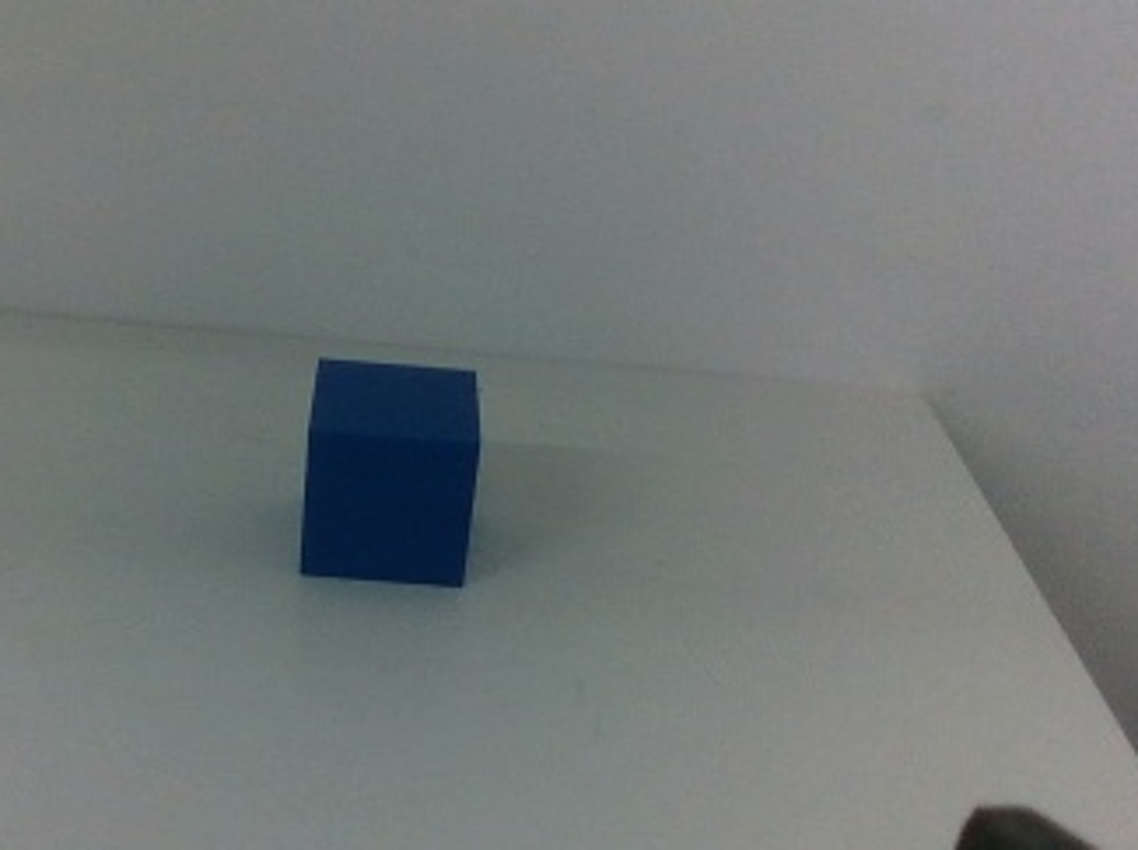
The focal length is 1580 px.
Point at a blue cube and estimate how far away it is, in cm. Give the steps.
Position in the image: (390, 414)
Edge pixels: (383, 577), (400, 368)
Size in pixels = sqrt((400 - 383)**2 + (577 - 368)**2) = 210 px
Real size ~ 6.6 cm
Depth = focal length * real size / size in pixels = 1580 * 6.6 / 210 = 49.7 cm
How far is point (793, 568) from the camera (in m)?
0.52
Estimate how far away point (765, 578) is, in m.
0.51
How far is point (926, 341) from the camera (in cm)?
63.6
